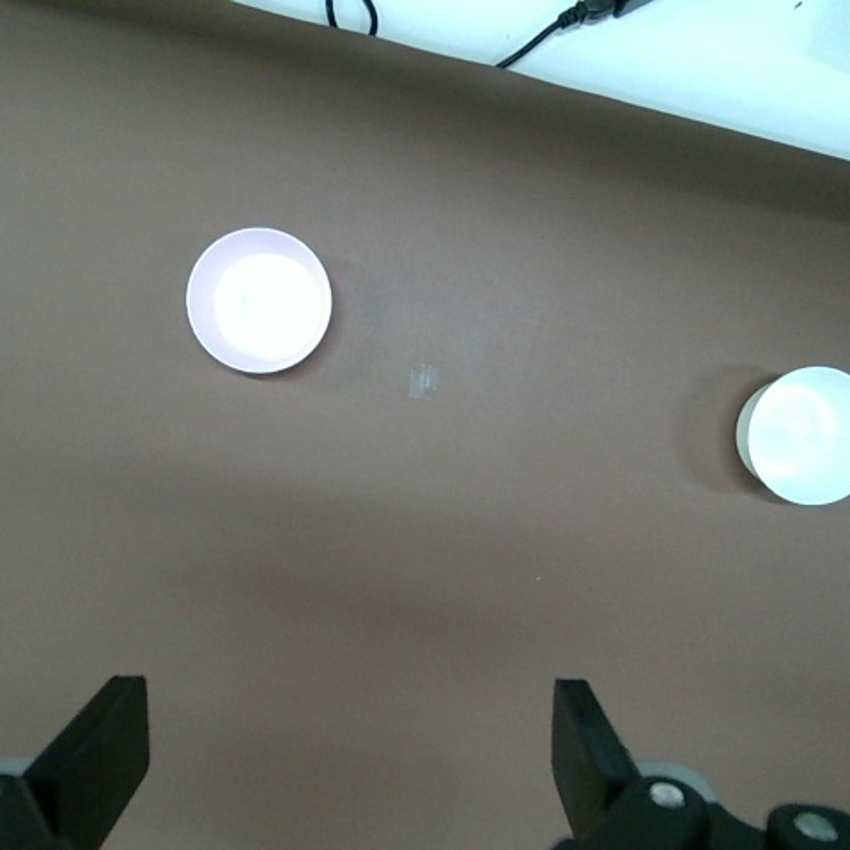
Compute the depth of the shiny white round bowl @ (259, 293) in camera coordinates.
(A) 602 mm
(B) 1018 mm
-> A
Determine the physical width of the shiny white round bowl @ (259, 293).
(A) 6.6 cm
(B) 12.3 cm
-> B
